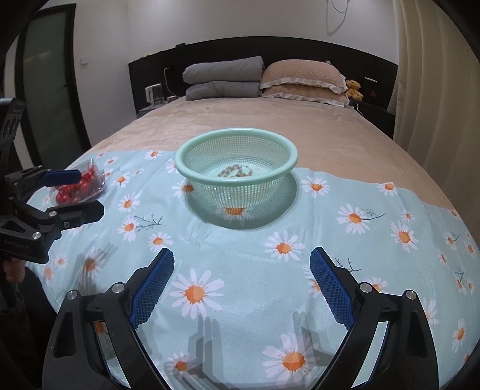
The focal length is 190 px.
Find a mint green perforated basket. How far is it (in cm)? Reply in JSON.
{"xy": [235, 168], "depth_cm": 39.1}
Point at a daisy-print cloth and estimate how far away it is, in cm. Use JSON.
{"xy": [242, 314], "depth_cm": 16.9}
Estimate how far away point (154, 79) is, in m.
1.625
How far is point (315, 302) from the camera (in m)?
0.171
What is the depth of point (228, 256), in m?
0.231
